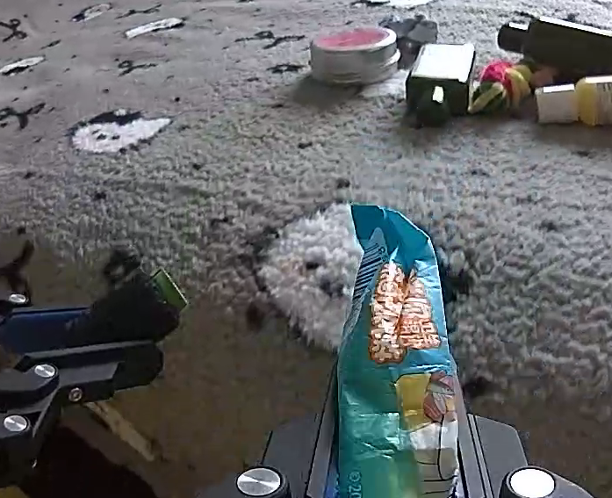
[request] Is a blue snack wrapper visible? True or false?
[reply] true
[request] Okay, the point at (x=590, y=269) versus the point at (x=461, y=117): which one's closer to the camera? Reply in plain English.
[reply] Looks like the point at (x=590, y=269).
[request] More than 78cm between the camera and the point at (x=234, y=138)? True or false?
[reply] false
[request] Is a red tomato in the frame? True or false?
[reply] false
